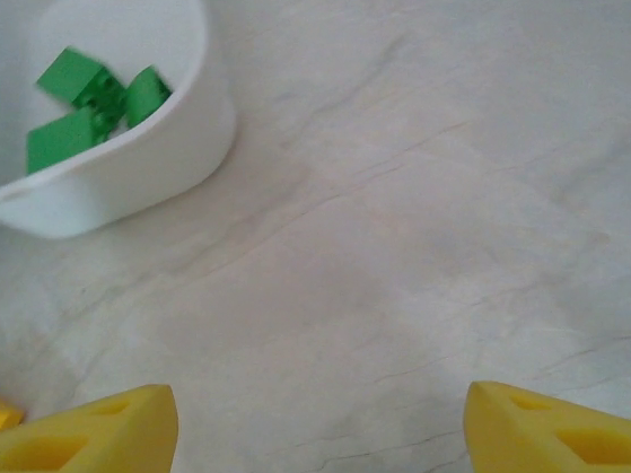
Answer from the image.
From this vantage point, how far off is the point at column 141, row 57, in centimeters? 29.9cm
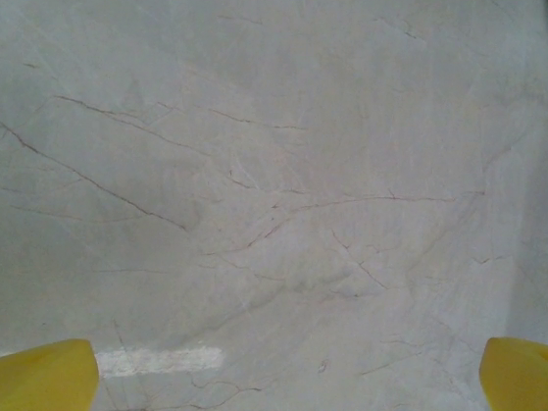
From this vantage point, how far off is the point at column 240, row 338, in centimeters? 15.7cm
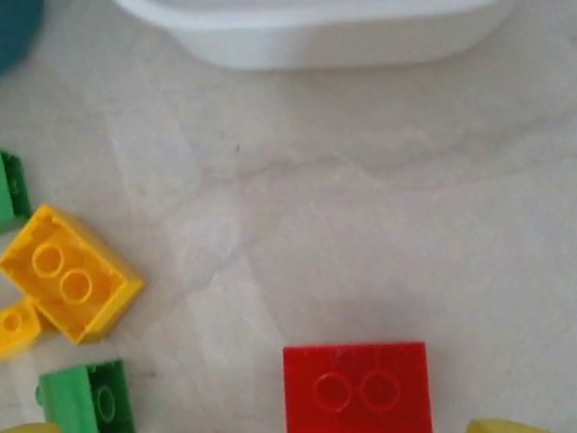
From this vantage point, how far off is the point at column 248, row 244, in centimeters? 23.3cm
